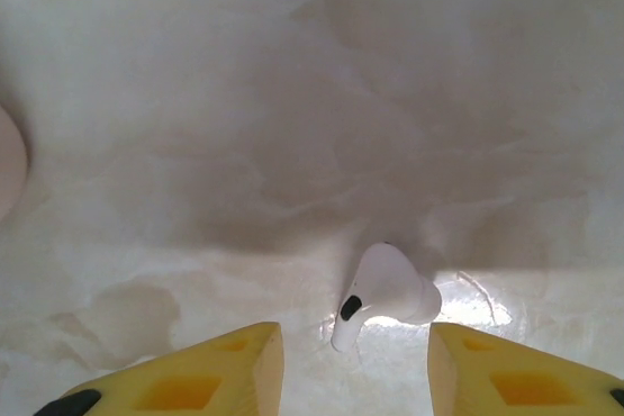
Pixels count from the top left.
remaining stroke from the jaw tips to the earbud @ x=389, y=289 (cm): 1.4
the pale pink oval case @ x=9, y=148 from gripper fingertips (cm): 9.5
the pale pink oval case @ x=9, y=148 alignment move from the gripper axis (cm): left by 8.4, then up by 3.2
